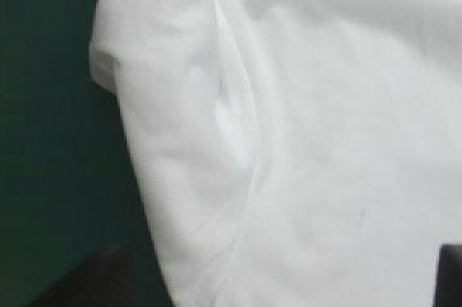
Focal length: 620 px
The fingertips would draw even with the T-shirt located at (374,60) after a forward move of 0.244m.
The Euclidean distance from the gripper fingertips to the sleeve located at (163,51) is 0.216m.
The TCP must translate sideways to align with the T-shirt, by 0.052m right.
